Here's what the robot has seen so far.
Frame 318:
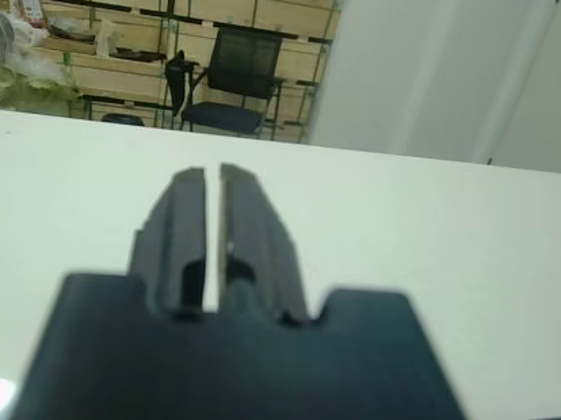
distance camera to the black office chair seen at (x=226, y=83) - 2.55 m.
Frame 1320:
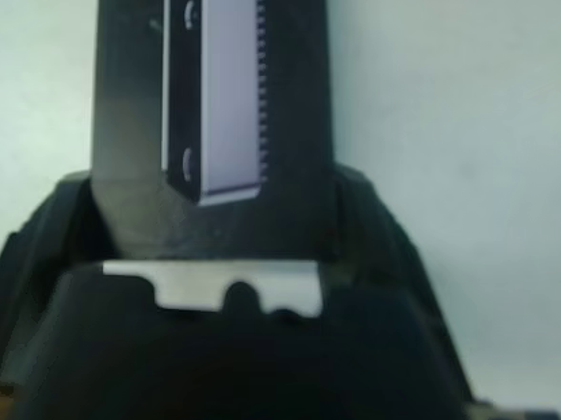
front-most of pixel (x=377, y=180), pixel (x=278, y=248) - Pixel (x=278, y=248).
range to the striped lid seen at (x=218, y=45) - 0.10 m.
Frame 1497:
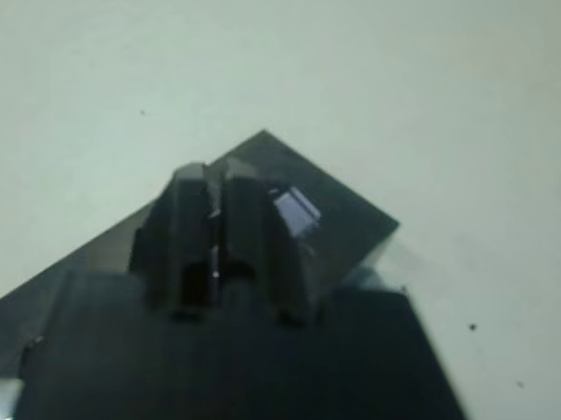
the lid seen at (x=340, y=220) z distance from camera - 0.09 m.
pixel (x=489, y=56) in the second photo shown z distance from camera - 0.14 m.
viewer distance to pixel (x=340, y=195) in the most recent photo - 0.10 m.
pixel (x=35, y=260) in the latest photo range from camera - 0.10 m.
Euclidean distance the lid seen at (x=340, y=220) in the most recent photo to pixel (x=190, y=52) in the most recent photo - 0.10 m.
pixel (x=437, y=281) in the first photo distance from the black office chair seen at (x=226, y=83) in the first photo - 2.41 m.
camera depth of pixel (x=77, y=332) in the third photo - 0.05 m.
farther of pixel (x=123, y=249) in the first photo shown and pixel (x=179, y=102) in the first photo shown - Pixel (x=179, y=102) in the first photo shown.
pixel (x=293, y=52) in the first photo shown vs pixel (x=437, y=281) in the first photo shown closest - Pixel (x=437, y=281) in the first photo shown.
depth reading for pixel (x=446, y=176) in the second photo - 0.14 m.
